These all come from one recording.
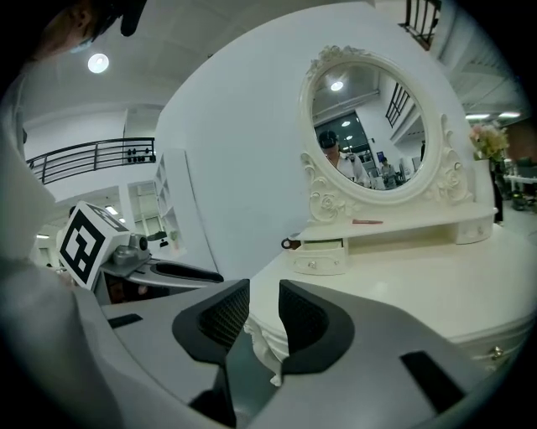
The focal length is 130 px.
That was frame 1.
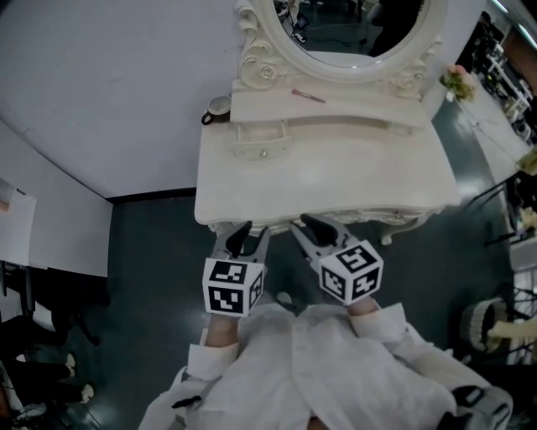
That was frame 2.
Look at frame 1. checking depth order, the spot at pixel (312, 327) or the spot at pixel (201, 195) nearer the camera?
The spot at pixel (312, 327)
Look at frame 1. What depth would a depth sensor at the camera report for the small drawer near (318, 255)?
Approx. 0.345 metres
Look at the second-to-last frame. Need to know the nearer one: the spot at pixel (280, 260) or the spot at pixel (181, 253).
The spot at pixel (280, 260)
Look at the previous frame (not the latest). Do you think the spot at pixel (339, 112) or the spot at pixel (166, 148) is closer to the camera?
The spot at pixel (339, 112)
